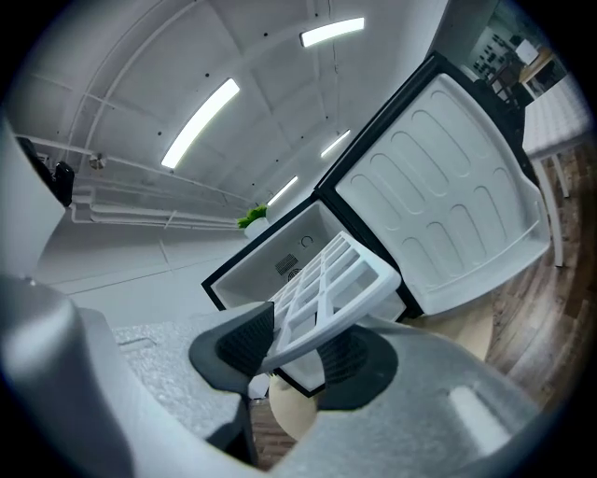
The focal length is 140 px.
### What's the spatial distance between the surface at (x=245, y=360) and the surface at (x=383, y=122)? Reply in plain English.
Just about 38.3 cm.

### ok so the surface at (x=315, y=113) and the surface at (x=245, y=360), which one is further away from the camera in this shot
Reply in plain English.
The surface at (x=315, y=113), it's more distant.

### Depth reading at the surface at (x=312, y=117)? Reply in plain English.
About 316.9 cm from the camera.

